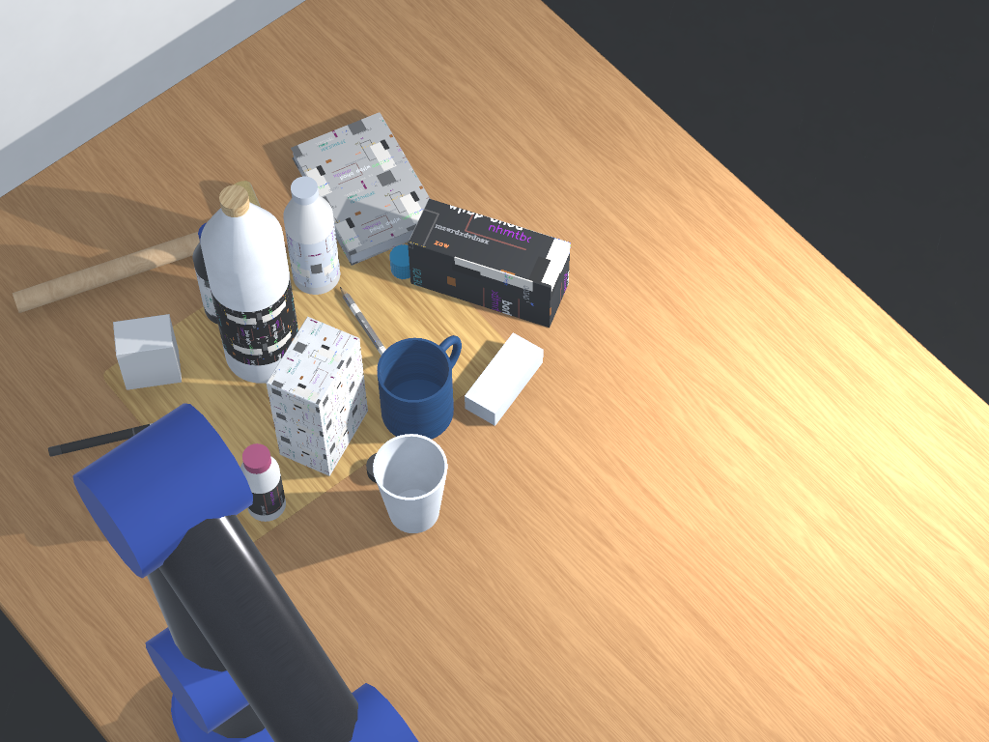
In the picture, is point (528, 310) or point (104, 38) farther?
point (104, 38)

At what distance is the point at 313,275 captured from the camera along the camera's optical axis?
2583 millimetres

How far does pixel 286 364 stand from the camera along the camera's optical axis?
238.2 cm

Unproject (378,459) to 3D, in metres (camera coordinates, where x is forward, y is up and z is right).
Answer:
(2.393, -0.095, -0.125)

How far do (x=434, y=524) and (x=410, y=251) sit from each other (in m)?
0.322

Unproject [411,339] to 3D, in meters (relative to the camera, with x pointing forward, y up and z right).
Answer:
(2.480, 0.035, -0.092)

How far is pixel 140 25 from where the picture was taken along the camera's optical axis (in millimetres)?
2800

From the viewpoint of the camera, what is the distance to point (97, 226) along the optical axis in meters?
2.669

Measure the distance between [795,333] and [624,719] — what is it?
1.699ft

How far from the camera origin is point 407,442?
2413 mm

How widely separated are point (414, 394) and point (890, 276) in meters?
1.247

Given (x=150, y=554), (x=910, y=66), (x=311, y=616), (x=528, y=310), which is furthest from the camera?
(x=910, y=66)

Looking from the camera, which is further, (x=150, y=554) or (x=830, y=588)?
(x=830, y=588)

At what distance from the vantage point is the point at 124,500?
191.2 centimetres

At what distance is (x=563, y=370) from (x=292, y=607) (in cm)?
65.7

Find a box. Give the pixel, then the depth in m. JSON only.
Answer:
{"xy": [147, 352], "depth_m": 2.492}

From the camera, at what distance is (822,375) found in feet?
8.395

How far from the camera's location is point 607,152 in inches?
107.02
